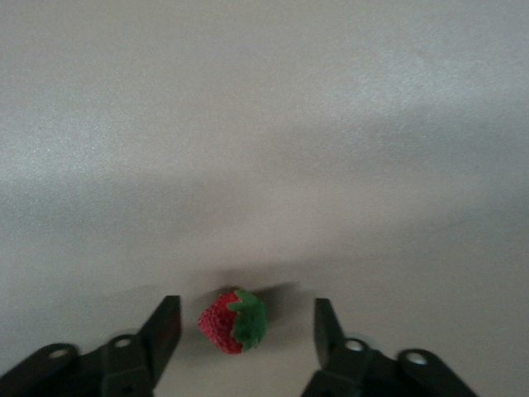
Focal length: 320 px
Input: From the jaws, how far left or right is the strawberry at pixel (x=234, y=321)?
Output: 6 mm to the left.
